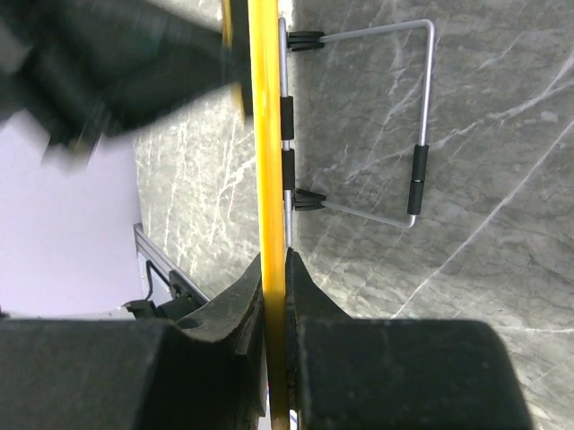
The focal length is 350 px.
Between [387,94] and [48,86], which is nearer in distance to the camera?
[48,86]

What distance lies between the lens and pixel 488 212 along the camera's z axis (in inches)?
9.57

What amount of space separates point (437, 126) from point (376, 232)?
107 millimetres

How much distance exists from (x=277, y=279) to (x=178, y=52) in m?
0.126

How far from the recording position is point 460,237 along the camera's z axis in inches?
10.33

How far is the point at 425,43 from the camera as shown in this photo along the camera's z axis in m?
0.246

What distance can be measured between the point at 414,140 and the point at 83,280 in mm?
833

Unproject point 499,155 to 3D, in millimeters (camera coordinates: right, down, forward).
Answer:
(135, -38, 229)

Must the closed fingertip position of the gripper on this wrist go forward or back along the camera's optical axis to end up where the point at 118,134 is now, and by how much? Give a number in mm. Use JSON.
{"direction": "forward", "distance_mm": 25}

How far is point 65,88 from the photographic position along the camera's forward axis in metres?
0.151

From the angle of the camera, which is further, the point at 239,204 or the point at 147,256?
the point at 147,256

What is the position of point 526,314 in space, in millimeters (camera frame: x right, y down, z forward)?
(160, 70, 240)

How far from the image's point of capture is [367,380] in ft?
0.098

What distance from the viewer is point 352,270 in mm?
353

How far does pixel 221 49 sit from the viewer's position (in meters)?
0.171

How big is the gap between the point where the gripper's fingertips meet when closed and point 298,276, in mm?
41

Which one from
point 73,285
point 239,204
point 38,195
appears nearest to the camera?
point 239,204

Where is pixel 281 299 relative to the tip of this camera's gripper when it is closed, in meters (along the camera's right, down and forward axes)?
(0.002, 0.004, -0.058)

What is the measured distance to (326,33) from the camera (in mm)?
306

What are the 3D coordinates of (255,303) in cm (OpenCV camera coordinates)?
(-1.0, 2.4, 9.2)

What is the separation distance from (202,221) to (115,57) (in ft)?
1.418

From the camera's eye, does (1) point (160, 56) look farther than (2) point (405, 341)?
Yes

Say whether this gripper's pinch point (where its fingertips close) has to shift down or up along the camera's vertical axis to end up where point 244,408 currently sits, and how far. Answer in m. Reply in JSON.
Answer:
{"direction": "down", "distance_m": 0.020}

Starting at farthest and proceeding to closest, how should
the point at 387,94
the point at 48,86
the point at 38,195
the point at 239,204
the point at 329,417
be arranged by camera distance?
the point at 38,195 > the point at 239,204 > the point at 387,94 > the point at 48,86 > the point at 329,417

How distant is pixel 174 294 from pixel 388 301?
0.520 meters

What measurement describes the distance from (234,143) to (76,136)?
0.296 metres

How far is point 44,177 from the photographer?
68.5 cm
